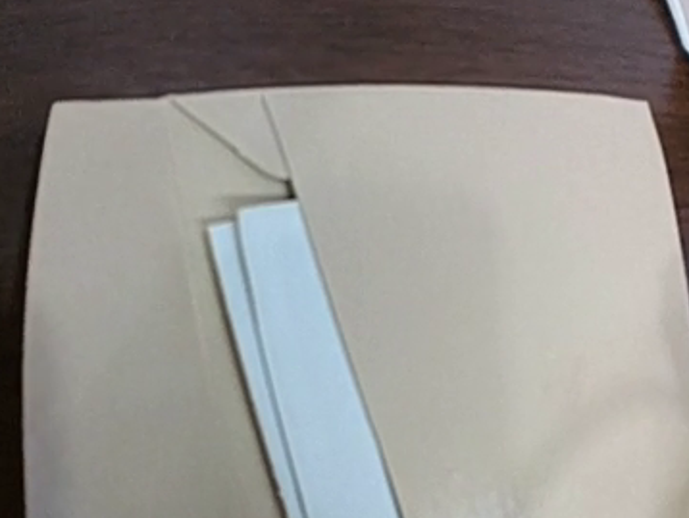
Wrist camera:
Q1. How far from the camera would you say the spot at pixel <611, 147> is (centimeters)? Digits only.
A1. 13.2

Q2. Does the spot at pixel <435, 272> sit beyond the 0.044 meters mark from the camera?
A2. yes

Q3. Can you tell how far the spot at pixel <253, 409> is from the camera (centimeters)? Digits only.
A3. 9.0

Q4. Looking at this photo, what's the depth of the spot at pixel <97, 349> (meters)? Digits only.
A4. 0.083

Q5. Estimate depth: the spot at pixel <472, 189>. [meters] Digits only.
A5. 0.113

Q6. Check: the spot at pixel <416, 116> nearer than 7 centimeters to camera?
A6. no

